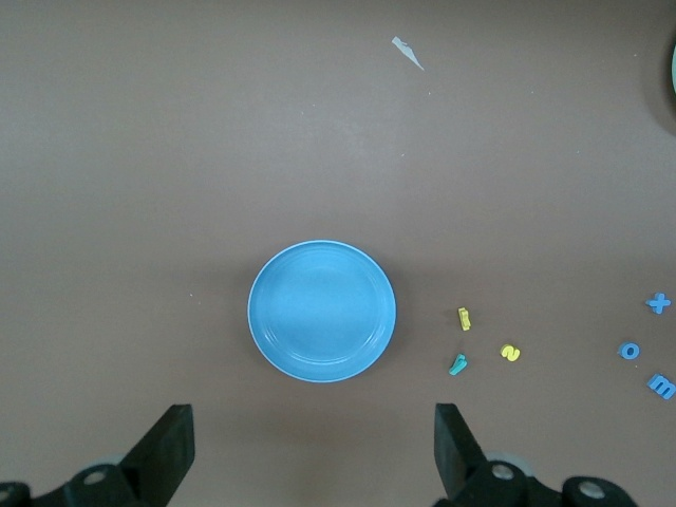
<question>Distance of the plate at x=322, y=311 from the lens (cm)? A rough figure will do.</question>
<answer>57 cm from the camera.</answer>
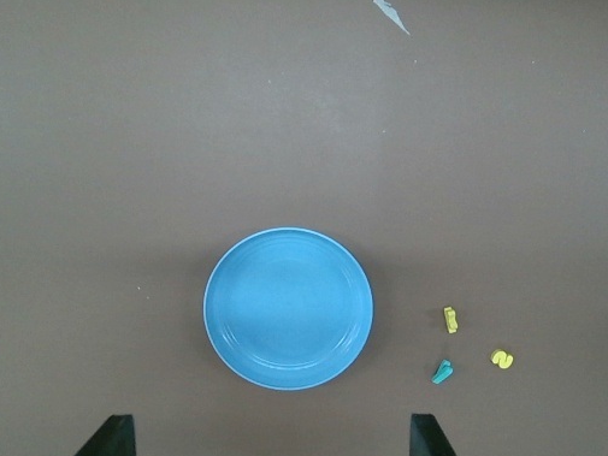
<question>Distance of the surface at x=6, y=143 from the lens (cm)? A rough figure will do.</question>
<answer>54 cm from the camera.</answer>
